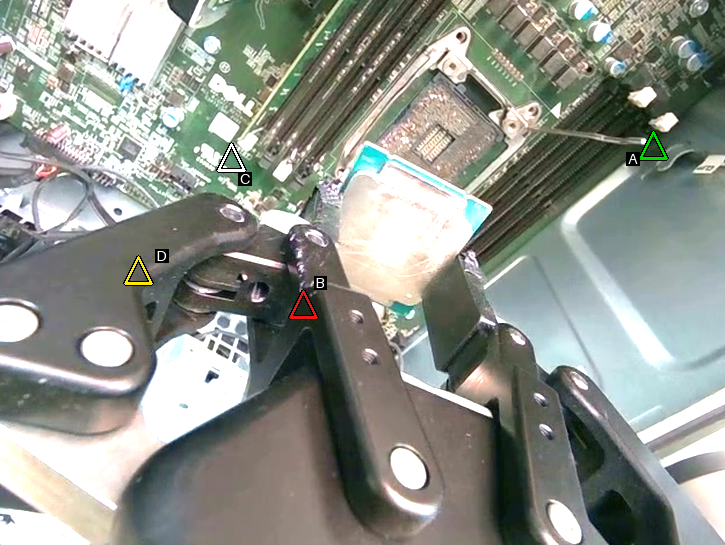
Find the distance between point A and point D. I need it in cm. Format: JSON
{"answer_cm": 27}
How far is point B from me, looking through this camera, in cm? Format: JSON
{"answer_cm": 9}
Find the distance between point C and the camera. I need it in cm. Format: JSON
{"answer_cm": 26}
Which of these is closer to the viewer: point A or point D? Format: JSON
{"answer": "point D"}
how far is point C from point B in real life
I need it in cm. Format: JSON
{"answer_cm": 19}
